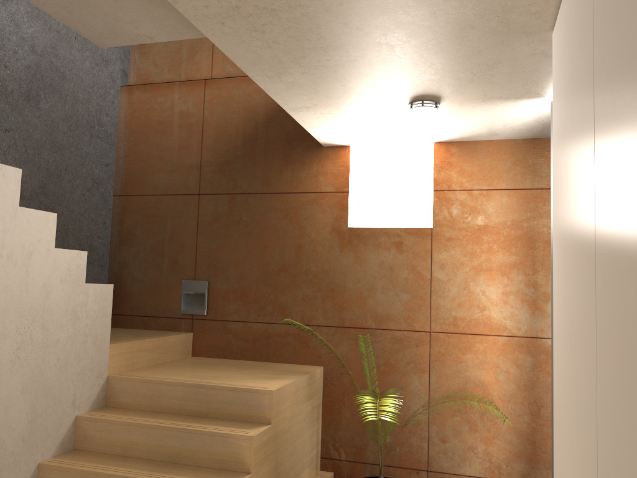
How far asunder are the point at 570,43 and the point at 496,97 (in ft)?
4.00

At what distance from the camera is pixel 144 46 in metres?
4.73

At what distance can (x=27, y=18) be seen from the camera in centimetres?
369

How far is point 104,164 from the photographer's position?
4.45 m

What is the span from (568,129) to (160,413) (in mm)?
2558

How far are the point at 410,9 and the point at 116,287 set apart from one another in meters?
3.38

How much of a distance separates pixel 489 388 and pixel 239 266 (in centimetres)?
197

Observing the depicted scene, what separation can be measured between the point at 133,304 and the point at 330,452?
6.31 ft

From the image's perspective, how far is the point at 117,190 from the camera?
4555 mm

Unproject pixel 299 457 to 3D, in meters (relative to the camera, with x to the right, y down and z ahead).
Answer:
(-0.12, 1.36, 3.43)

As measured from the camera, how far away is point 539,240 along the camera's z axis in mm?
3610

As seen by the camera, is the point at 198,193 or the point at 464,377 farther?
the point at 198,193

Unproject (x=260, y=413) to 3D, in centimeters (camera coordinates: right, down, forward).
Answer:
(-32, 95, 299)

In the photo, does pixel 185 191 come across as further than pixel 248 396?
Yes

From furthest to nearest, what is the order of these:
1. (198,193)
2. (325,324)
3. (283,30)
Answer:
(198,193) > (325,324) > (283,30)

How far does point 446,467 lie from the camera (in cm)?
364

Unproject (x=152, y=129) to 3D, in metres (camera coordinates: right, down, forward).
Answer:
(-1.36, -0.89, 4.52)

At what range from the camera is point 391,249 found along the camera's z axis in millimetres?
3875

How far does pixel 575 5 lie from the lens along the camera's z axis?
1.65 m

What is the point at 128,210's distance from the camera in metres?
4.51

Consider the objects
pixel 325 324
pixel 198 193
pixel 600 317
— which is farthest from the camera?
pixel 198 193

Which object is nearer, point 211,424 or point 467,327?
point 211,424

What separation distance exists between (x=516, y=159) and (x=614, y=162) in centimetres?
267
